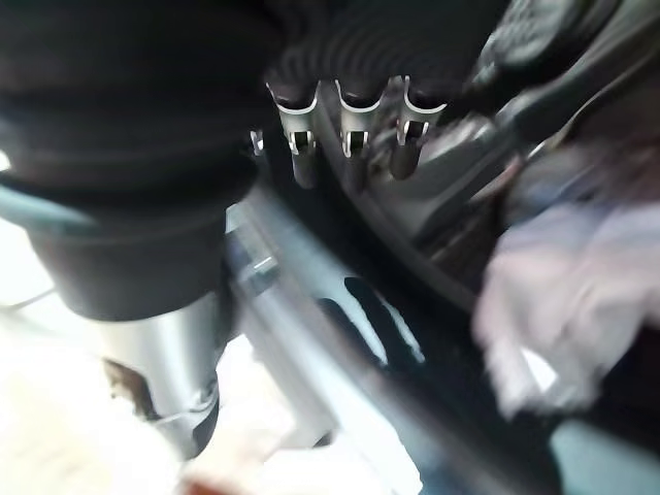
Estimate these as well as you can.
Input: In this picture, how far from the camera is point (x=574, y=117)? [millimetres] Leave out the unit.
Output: 185
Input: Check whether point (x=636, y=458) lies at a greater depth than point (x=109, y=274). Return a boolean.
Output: True
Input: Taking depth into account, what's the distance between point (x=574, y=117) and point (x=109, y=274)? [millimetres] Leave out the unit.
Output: 240
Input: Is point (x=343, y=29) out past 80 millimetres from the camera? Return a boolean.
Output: False
